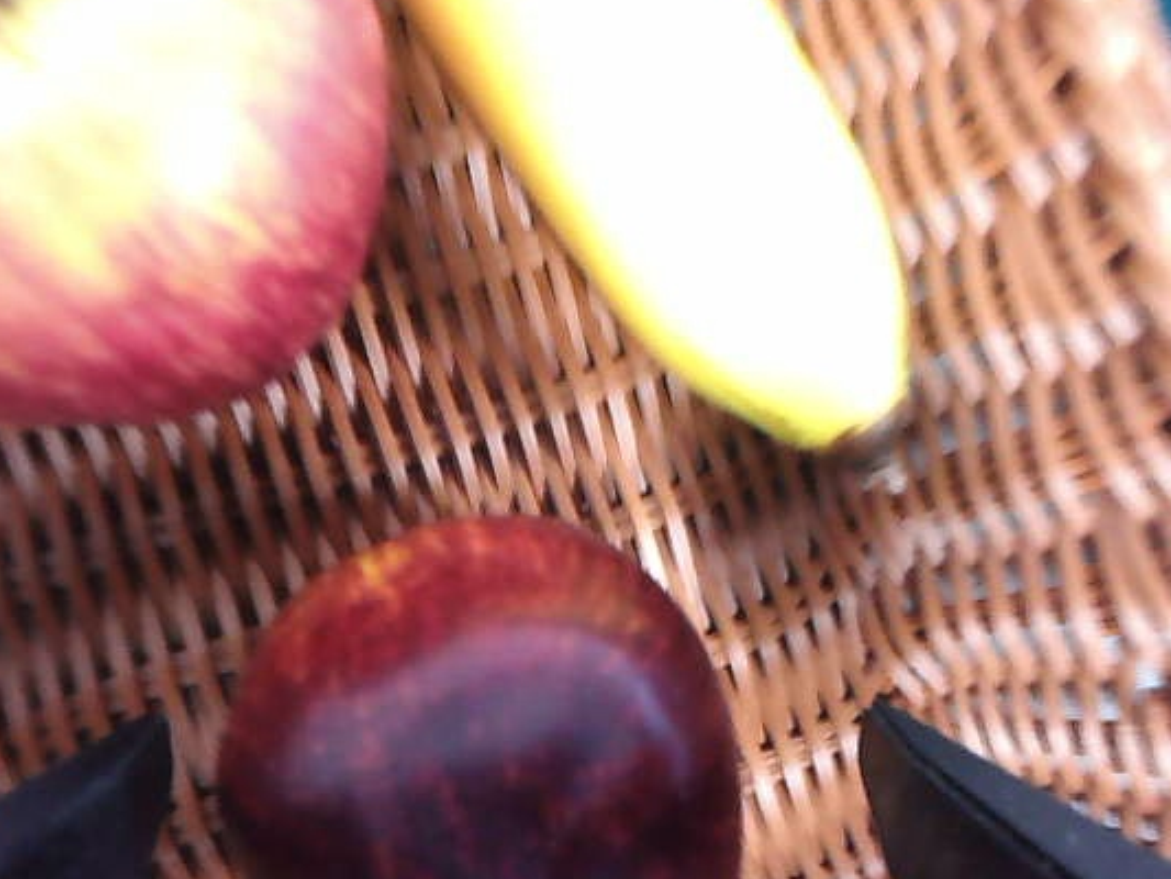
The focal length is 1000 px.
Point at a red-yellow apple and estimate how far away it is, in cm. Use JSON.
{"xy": [75, 176], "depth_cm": 8.5}
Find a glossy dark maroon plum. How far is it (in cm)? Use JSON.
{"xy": [484, 770], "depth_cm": 9.4}
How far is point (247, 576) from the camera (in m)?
0.150
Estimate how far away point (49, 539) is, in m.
0.146
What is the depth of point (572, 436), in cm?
15.8
